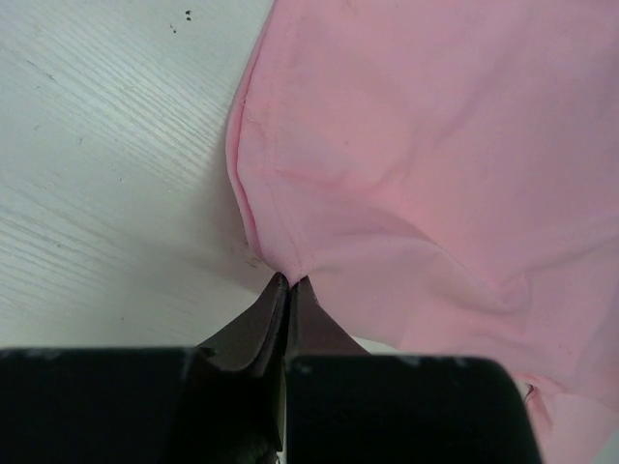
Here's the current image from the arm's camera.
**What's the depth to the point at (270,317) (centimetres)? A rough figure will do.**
10 cm

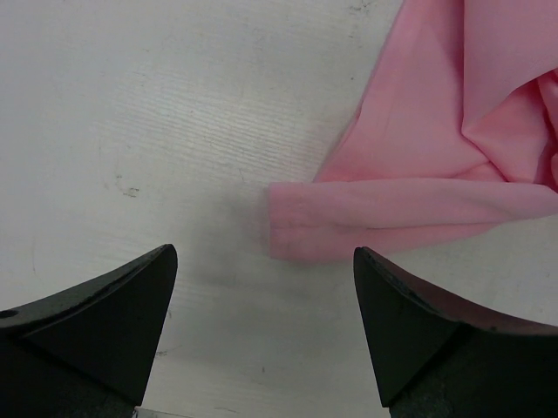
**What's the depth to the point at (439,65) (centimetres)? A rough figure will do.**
22 cm

